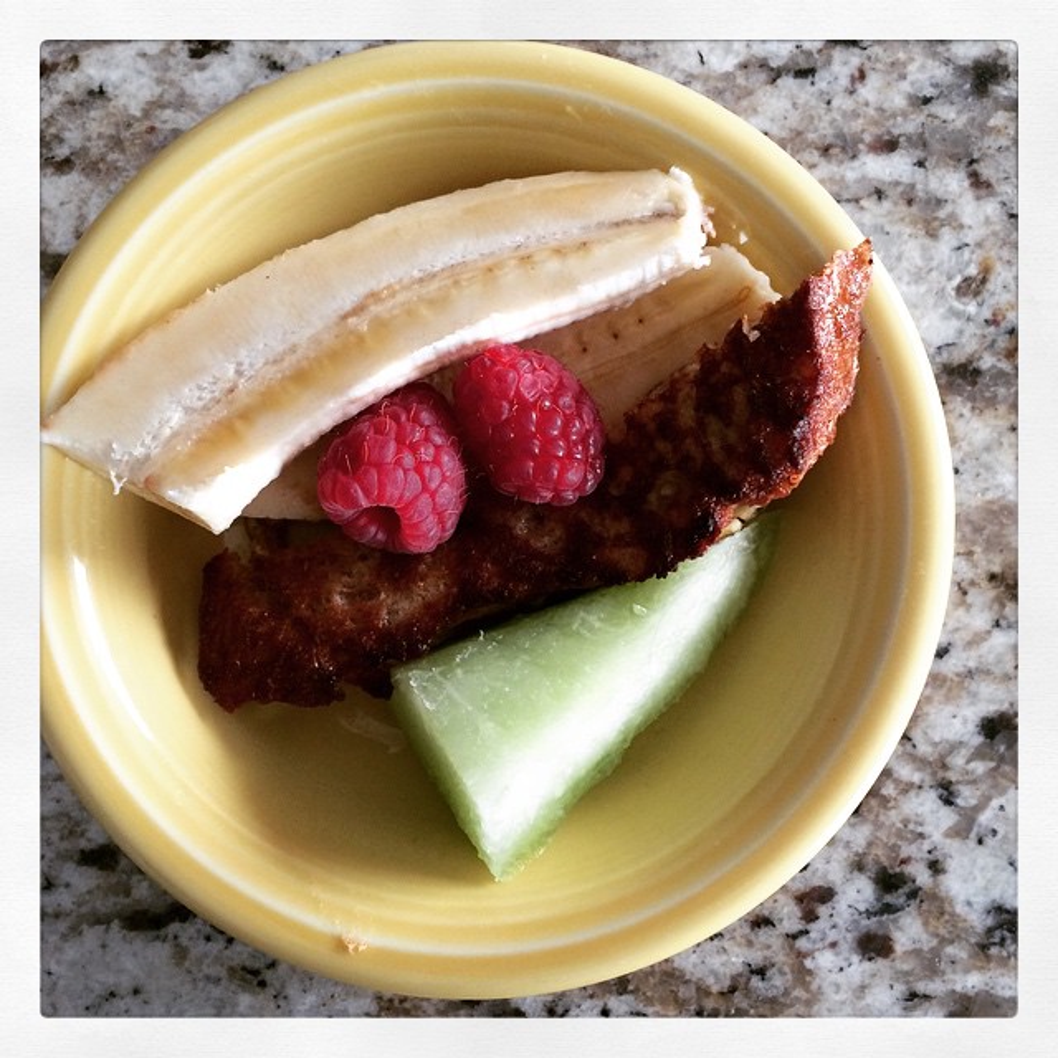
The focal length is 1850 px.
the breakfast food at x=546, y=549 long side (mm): 110
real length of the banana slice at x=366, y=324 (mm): 98
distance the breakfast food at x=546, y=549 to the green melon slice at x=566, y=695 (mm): 22
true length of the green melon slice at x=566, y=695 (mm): 63
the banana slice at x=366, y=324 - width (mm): 24
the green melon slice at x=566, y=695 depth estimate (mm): 275
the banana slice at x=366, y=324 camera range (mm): 269
